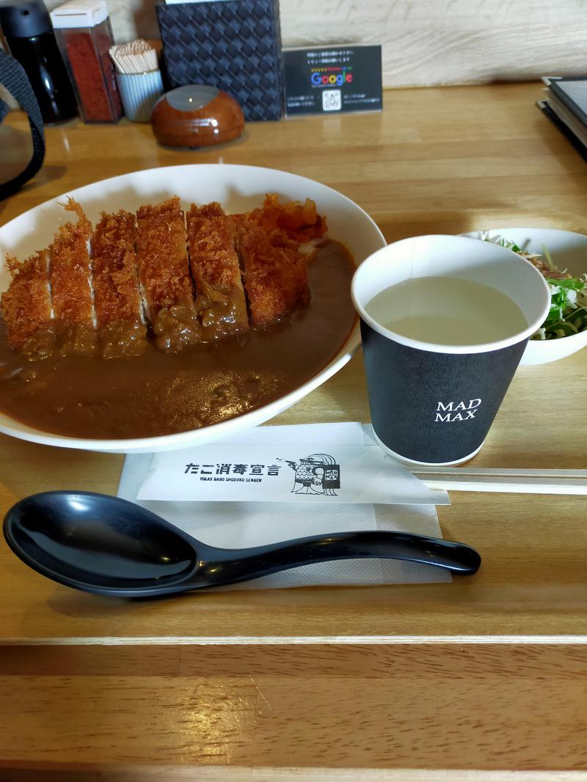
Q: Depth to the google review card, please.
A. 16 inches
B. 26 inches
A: B. 26 inches
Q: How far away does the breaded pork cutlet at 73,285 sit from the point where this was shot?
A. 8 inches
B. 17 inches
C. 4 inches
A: B. 17 inches
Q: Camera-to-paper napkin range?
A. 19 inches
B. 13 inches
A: B. 13 inches
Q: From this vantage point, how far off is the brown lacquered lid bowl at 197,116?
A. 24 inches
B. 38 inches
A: A. 24 inches
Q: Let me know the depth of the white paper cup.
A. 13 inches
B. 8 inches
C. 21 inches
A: A. 13 inches
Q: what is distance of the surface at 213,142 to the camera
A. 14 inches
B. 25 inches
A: B. 25 inches
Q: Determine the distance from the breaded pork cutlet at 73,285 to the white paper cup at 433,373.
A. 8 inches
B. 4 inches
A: A. 8 inches
